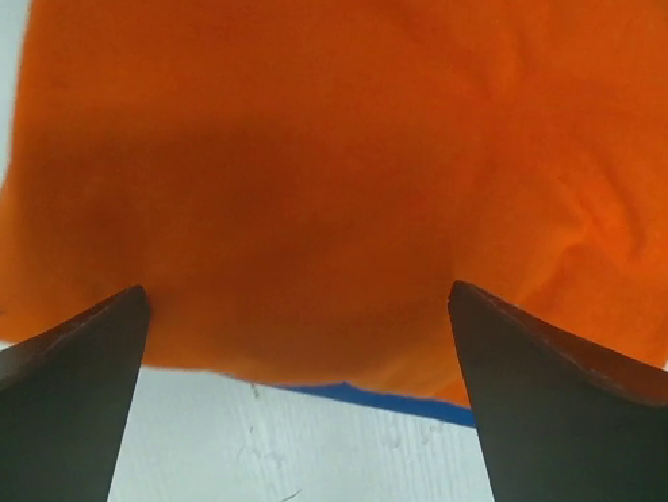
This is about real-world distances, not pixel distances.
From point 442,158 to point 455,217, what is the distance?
20 millimetres

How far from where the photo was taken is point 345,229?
17.0cm

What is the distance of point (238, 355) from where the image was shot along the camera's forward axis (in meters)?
0.169

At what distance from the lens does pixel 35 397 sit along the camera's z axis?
86 mm

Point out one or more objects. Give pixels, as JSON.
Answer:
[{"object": "orange t-shirt", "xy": [341, 148]}]

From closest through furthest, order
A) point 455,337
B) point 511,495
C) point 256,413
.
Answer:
1. point 511,495
2. point 455,337
3. point 256,413

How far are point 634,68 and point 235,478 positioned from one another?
0.882 feet

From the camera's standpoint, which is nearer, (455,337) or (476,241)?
(455,337)

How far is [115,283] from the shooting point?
5.98 inches

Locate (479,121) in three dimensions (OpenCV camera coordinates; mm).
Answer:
(47, -42, 174)

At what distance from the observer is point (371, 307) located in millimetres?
175

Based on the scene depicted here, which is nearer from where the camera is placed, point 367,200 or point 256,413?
point 367,200

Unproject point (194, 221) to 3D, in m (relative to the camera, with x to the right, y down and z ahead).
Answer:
(-0.042, -0.009, 0.156)

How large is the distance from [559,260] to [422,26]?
0.299 ft

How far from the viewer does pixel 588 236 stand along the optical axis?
185 mm

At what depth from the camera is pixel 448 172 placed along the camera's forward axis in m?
0.175

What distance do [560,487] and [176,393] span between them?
23.2 cm

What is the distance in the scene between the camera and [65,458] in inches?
3.80
